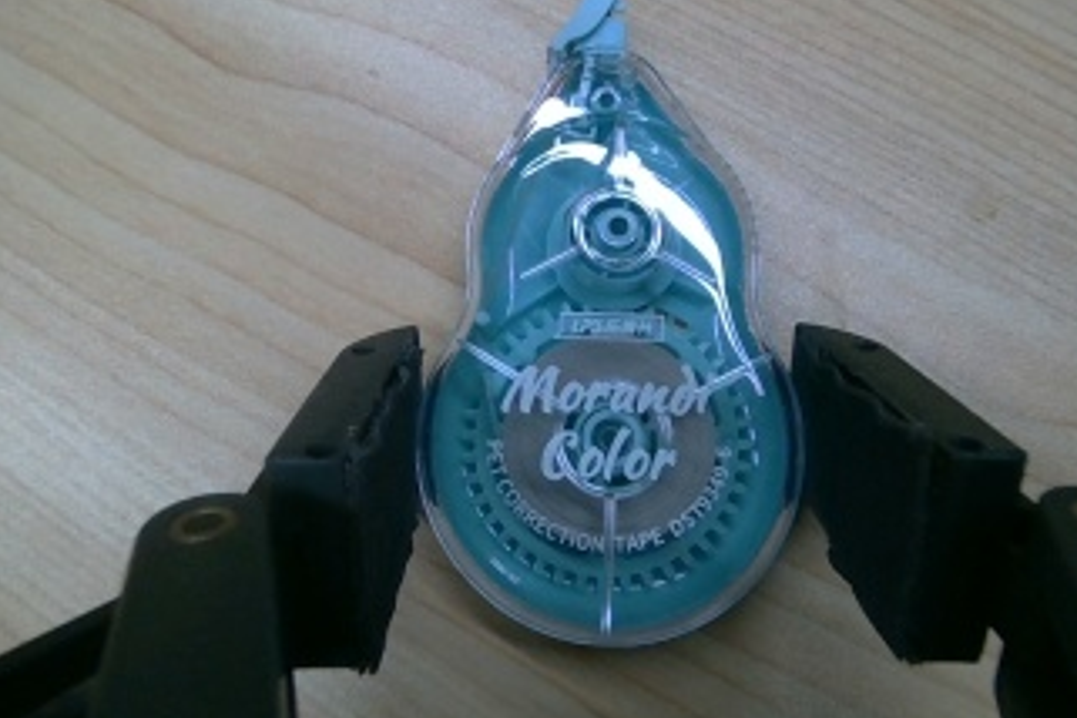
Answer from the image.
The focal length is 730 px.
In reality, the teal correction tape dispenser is 4 cm wide.
